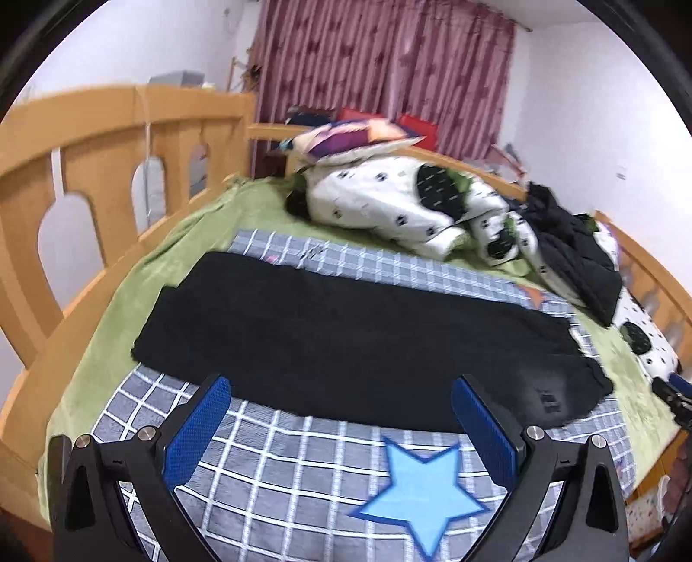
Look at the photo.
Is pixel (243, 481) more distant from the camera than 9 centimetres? Yes.
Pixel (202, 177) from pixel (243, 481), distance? 85.5 centimetres.
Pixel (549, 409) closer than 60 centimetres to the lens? Yes.
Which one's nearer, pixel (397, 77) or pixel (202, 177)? Pixel (202, 177).
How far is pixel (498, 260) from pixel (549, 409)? 53.1 centimetres.
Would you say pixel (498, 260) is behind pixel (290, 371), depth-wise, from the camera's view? Yes.
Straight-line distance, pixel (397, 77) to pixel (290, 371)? 236.6 centimetres.
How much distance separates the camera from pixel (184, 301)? 34.2 centimetres.
